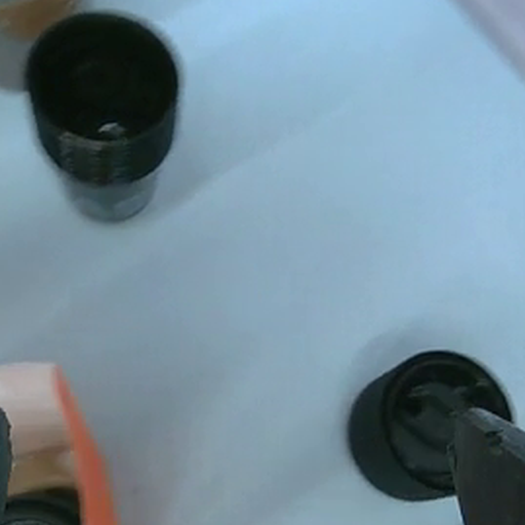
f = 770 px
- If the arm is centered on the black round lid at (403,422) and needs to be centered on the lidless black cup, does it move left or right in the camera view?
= left
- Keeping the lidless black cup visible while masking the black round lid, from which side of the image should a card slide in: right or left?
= right
